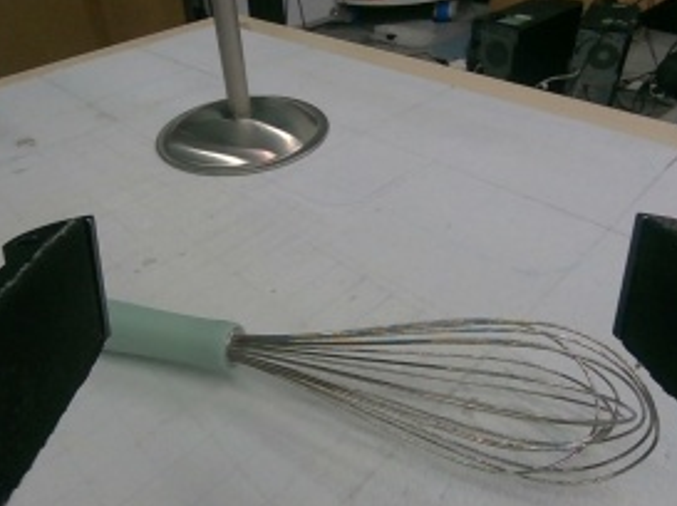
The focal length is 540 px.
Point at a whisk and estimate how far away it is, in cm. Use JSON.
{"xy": [509, 393], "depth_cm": 23.1}
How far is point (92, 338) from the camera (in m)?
0.088
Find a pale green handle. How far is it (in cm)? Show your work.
Position in the image: (164, 336)
Edge pixels: (165, 361), (174, 312)
Size in pixels = sqrt((174 - 165)**2 + (361 - 312)**2) = 50 px
Real size ~ 2.2 cm
Distance from the camera = focal length * real size / size in pixels = 540 * 2.2 / 50 = 23.8 cm
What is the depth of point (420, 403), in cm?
23.1
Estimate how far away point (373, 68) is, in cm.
57.8
